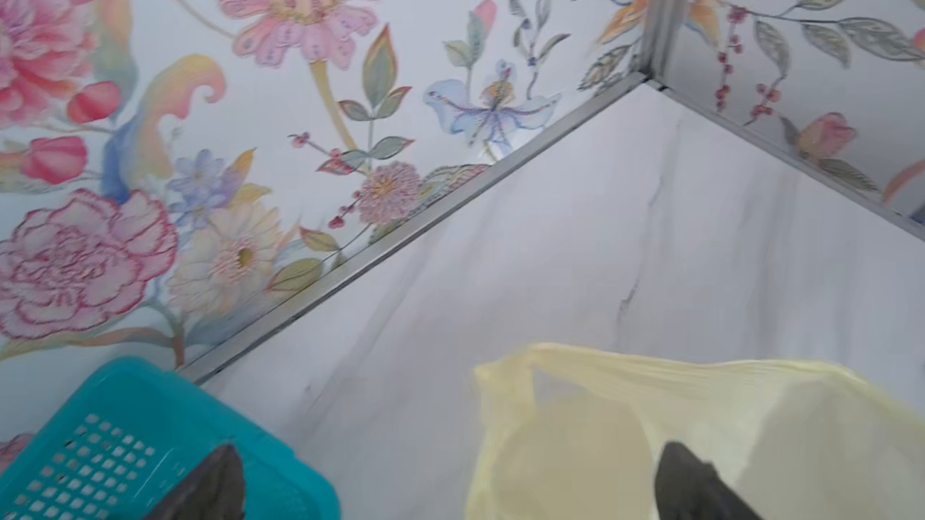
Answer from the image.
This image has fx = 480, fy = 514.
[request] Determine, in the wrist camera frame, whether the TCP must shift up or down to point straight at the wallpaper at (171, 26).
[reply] up
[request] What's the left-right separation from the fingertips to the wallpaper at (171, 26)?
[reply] left by 21.6 cm
